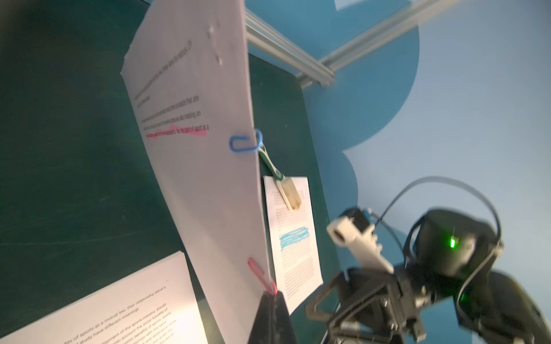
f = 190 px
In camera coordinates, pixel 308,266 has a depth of 524 mm.
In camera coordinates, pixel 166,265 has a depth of 253 mm.
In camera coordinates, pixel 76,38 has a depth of 212 mm.
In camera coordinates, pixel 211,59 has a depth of 77 mm.
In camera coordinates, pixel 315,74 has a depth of 526 mm.
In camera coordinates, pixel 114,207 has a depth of 219 mm.
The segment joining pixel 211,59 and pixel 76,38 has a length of 256 mm.
